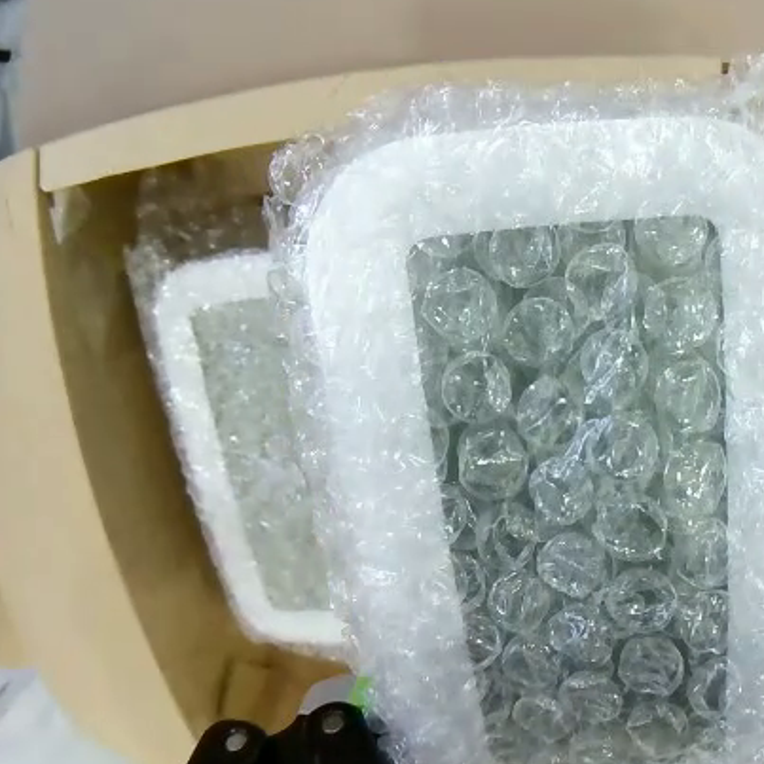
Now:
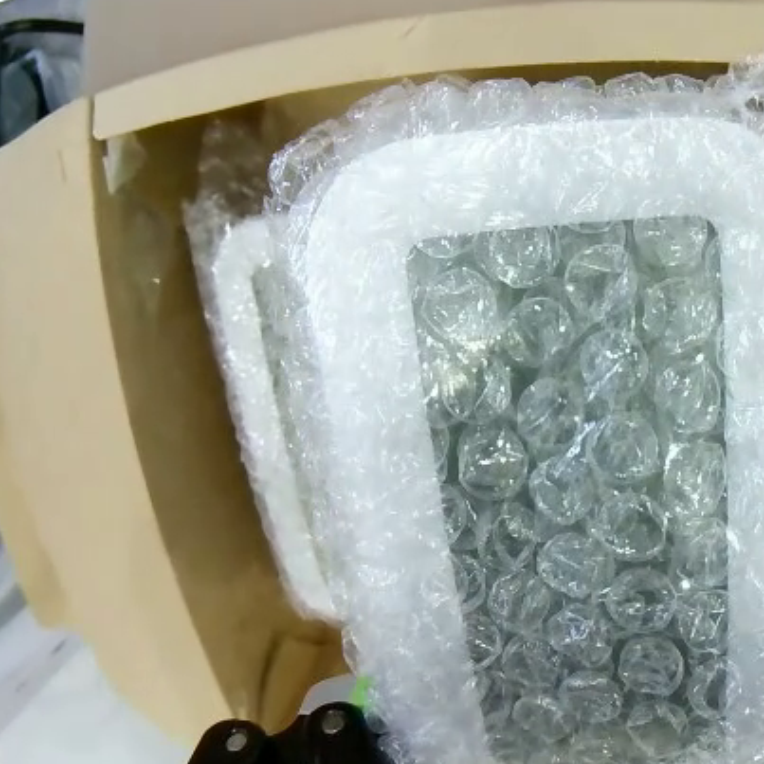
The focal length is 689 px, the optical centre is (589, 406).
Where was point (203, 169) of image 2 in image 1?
[141, 215]
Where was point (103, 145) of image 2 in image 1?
[49, 196]
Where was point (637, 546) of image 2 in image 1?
moved
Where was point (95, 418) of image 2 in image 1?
[49, 457]
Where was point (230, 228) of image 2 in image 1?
[170, 272]
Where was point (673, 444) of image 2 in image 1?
moved
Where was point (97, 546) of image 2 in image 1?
[54, 581]
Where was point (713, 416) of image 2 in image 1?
moved
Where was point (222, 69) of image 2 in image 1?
[163, 124]
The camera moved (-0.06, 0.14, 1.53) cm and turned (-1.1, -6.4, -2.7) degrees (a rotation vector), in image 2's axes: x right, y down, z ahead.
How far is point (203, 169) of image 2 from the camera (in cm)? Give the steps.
Match in image 1: (141, 215)
Lens distortion: too large to triangulate
Depth by eye: about 17.4 cm
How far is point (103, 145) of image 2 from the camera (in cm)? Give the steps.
Match in image 1: (49, 196)
Lens distortion: too large to triangulate
Depth by eye: about 14.0 cm
